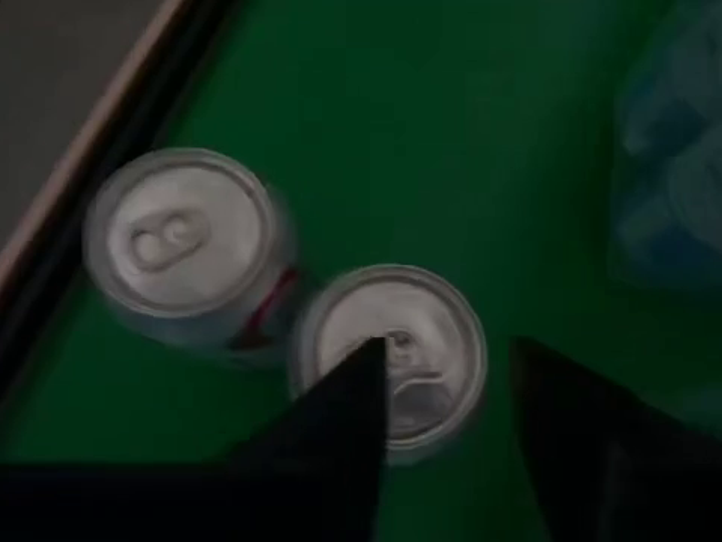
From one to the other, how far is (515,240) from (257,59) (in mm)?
198

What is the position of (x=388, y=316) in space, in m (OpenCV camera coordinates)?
(0.009, 0.014, 0.148)

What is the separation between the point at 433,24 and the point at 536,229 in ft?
0.518

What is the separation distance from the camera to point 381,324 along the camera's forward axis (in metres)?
0.148

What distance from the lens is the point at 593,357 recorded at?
267mm

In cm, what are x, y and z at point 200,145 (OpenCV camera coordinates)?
(-9.4, -7.4, 29.6)

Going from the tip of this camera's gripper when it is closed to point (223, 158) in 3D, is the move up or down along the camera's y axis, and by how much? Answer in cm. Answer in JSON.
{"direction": "up", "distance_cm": 5.6}

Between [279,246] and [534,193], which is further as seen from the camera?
[534,193]

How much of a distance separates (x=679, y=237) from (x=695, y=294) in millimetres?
74

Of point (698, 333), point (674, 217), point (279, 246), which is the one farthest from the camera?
point (698, 333)

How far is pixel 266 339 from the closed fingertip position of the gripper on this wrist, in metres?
0.081

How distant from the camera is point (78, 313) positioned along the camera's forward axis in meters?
0.265

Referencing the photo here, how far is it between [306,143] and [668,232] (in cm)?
20.7

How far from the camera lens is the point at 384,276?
5.98 inches

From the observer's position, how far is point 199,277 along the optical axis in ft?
0.490

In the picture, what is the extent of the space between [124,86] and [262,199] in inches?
7.95

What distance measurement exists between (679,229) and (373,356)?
20.0 centimetres

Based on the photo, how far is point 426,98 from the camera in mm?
311

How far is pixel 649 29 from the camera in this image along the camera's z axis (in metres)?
0.334

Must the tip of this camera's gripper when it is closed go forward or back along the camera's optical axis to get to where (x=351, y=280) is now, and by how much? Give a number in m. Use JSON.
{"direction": "forward", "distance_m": 0.043}

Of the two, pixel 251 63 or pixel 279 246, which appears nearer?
pixel 279 246

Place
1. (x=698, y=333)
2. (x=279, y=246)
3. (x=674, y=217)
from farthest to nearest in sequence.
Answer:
(x=698, y=333) → (x=674, y=217) → (x=279, y=246)

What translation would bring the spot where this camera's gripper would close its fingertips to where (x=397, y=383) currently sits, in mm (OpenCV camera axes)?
(-7, 13, 35)

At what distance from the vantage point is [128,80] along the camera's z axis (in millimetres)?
302

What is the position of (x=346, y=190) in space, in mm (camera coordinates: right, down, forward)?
(-8, -48, 291)

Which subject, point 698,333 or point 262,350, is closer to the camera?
point 262,350

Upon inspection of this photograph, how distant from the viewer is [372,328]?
0.147 metres
